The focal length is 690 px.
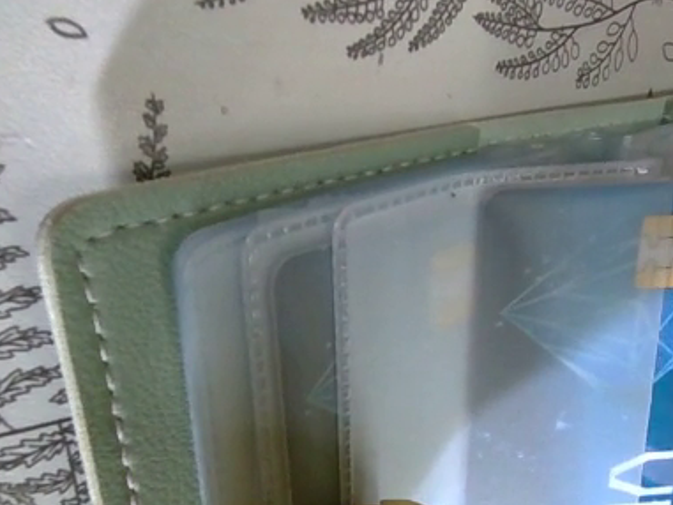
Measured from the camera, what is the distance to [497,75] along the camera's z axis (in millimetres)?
97

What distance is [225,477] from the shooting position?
0.08m

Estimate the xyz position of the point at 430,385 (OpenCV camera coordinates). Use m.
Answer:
(0.013, 0.019, 0.097)

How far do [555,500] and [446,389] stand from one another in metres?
0.03

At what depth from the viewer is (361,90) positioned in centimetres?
8.4

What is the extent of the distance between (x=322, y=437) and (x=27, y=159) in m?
0.05

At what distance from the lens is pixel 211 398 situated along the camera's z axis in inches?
3.08

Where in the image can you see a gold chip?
(666, 246)

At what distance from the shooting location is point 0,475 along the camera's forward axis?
2.78 inches

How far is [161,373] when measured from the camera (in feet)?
0.25

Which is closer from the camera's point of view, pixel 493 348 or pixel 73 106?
pixel 73 106

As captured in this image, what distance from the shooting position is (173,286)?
0.245 ft

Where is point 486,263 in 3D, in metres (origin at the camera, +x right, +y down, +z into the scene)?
(0.022, 0.002, 0.098)

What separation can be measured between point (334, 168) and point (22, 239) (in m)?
0.04

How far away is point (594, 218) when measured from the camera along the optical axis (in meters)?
0.10

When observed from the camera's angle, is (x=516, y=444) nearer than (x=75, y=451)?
No

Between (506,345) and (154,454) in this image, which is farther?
(506,345)
